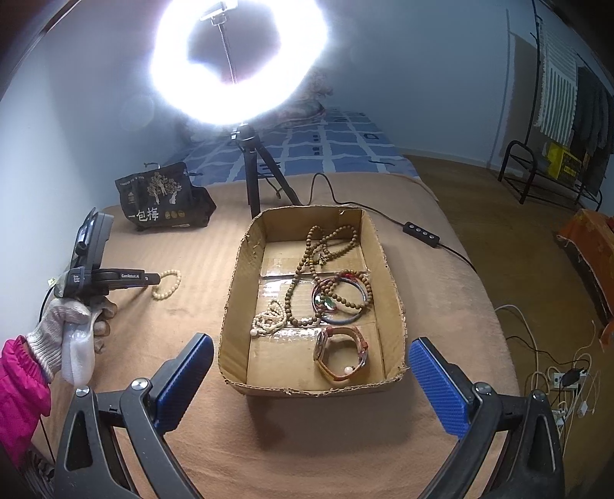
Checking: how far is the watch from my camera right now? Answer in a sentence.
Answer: It's roughly 25.3 centimetres from the lens.
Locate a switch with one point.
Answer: x=420, y=230
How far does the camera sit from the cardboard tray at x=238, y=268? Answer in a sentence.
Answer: The depth is 28.3 centimetres.
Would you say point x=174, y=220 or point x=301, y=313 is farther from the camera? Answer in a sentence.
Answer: Point x=174, y=220 sits farther back.
